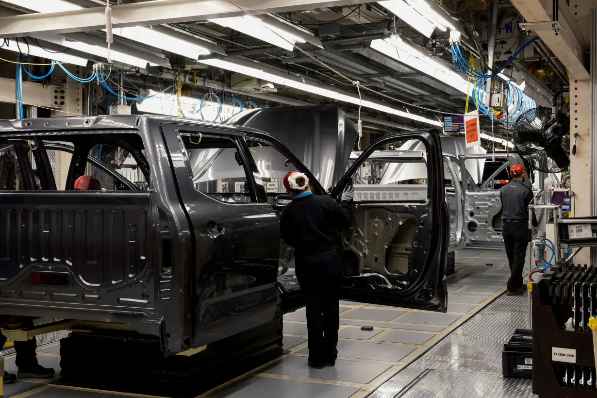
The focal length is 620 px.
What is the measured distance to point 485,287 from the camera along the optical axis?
31.0 feet

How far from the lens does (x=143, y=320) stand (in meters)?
3.86

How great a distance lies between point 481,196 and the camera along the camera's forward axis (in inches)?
436

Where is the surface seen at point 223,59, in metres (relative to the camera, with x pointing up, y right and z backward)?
(1.99, -1.07, -8.83)

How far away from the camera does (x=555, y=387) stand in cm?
401

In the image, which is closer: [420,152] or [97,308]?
[97,308]

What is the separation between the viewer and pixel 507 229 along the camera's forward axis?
873 cm

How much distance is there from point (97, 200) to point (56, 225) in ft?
1.32

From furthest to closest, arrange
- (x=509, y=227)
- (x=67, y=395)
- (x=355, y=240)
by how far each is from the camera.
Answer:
(x=509, y=227), (x=355, y=240), (x=67, y=395)

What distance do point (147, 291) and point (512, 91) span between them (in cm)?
864

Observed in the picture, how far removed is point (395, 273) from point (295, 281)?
95 centimetres

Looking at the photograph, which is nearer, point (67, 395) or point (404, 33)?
point (67, 395)

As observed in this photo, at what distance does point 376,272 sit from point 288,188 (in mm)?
1223

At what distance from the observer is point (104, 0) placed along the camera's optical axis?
6613mm

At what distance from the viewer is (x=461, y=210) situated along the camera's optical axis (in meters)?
10.4

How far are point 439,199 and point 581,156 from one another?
1.47 m

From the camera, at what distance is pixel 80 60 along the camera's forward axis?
329 inches

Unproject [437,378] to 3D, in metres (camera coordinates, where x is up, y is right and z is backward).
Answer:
(-1.44, 1.12, -4.95)

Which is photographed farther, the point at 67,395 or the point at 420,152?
the point at 420,152

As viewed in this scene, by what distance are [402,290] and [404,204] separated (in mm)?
805

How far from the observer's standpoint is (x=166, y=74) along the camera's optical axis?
34.9 feet

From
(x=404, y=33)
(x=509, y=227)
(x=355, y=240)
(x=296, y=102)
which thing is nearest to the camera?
(x=355, y=240)

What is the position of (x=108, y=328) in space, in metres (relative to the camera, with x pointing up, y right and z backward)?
(-1.03, -1.50, -4.89)
